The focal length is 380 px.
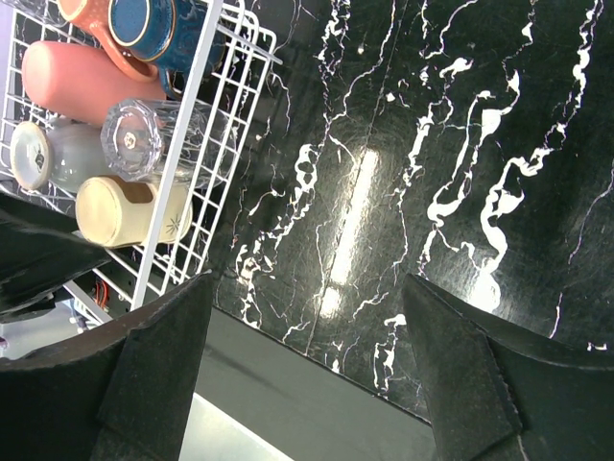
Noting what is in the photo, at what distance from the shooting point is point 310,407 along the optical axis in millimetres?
383

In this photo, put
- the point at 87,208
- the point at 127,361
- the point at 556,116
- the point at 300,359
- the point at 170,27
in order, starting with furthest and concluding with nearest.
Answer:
the point at 300,359 > the point at 87,208 > the point at 170,27 > the point at 556,116 > the point at 127,361

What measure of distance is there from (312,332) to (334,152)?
0.176 meters

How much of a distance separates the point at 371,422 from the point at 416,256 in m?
0.165

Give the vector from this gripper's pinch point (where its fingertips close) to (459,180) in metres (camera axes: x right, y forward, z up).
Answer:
(0.117, 0.142, 0.062)

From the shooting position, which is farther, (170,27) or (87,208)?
(87,208)

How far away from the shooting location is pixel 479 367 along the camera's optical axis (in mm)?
83

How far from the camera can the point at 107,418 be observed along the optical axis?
7.3 cm

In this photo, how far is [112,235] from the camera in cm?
33.3

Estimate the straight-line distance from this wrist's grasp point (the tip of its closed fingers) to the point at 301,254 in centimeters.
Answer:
21.9

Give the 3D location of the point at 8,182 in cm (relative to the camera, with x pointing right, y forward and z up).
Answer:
(-50.0, 61.3, 8.5)

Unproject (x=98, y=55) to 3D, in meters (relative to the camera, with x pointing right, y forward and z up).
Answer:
(-0.195, 0.341, 0.165)

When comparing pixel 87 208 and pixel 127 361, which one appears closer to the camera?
pixel 127 361

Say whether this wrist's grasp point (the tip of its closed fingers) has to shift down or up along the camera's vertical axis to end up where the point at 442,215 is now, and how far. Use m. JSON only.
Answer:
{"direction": "up", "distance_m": 0.035}

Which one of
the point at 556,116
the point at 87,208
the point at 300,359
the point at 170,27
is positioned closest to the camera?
the point at 556,116

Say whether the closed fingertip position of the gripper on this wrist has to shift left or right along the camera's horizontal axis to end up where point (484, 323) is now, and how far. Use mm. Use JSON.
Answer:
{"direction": "right", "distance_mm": 45}

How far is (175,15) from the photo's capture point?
301mm

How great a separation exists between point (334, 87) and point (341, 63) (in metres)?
0.020

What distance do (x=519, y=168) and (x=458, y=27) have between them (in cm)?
11.5

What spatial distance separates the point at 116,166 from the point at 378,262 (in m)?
0.239

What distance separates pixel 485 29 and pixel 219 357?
1.342 feet

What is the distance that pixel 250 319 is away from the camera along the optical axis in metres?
0.409

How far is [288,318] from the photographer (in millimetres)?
386

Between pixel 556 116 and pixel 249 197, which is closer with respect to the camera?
pixel 556 116

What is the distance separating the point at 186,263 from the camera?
383 millimetres

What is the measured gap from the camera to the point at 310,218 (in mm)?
359

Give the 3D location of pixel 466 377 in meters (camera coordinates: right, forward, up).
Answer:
(0.037, 0.089, -0.034)
